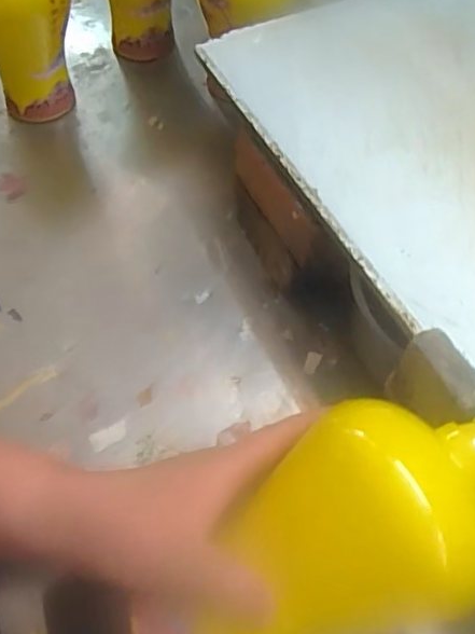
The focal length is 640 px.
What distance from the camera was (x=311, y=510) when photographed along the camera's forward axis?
30.8 cm

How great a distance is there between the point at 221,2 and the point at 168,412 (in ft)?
1.198

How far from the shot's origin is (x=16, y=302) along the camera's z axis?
1.724 feet

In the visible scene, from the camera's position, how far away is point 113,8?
2.075ft

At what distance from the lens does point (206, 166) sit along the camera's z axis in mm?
620

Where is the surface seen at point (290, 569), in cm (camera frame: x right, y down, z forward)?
(2.3, 11.5, 30.3)

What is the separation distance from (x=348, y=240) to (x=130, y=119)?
0.337 metres

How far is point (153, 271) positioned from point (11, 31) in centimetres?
24.5

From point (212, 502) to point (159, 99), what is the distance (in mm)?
476

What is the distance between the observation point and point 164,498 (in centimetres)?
32.3

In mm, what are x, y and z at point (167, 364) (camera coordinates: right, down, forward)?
(-56, 36, 502)

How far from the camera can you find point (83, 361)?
1.632 feet

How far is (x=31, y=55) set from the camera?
0.560m

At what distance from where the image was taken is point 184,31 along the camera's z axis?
2.531 feet

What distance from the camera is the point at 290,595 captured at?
30.1 cm

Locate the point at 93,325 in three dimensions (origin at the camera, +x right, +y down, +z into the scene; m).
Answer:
(-0.119, 0.005, 0.517)
